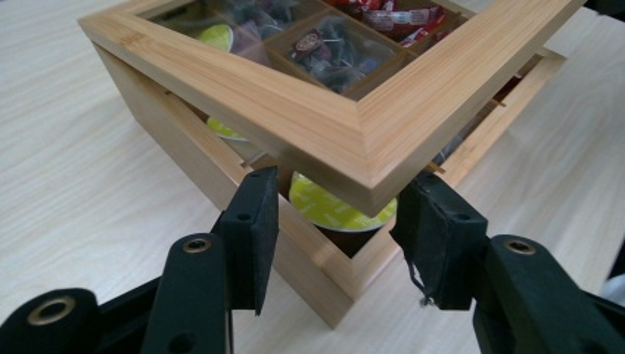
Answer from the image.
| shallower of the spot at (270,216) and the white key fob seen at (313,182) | Can't see any white key fob. |
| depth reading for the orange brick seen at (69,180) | Not found. |
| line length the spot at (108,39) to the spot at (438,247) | 0.204 meters. |
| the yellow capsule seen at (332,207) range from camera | 0.150 meters. |
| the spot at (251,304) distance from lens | 0.077 meters. |
